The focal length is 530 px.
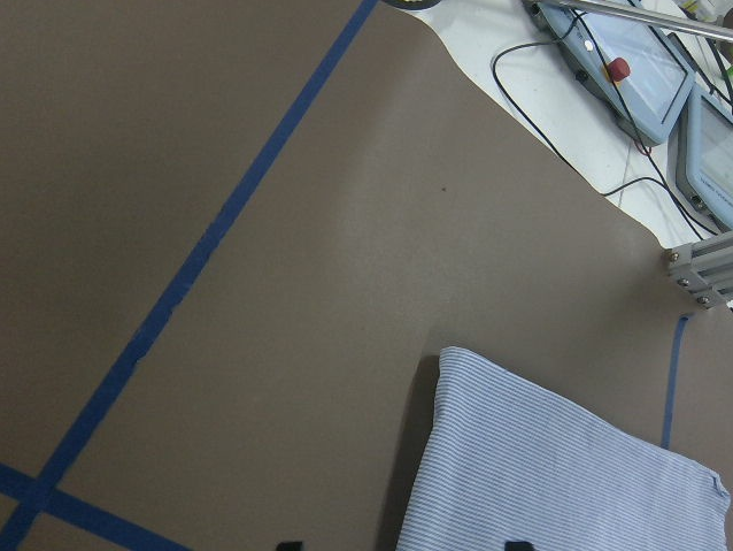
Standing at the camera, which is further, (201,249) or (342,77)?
(342,77)

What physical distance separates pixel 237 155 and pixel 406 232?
0.12 metres

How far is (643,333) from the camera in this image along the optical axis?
47.7 centimetres

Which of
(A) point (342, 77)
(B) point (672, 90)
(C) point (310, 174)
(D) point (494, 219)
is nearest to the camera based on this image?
(C) point (310, 174)

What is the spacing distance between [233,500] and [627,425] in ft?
1.07

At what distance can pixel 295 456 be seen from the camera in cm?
29.2

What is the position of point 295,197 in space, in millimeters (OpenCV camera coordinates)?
(-45, -49, 338)

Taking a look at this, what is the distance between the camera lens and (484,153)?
1.440ft

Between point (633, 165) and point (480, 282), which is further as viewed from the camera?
point (633, 165)

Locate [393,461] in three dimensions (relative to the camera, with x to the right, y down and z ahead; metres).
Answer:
(0.016, 0.112, 0.321)

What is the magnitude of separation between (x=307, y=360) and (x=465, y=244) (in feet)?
0.52

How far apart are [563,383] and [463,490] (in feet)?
0.43

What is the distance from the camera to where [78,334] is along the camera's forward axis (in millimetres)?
257

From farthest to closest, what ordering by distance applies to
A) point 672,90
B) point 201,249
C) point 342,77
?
point 672,90
point 342,77
point 201,249

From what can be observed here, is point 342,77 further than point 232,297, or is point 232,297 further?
point 342,77

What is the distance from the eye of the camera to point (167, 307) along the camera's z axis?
280 mm

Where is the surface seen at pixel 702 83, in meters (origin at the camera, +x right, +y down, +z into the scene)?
(0.566, -0.324, 0.897)

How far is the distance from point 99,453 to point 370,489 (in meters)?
0.15

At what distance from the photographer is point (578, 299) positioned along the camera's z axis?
1.464 ft

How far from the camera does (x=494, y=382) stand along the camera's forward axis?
36.3 cm

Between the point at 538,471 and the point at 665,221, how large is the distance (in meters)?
0.52

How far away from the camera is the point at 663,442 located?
1.484ft

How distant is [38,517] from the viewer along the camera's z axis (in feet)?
0.75
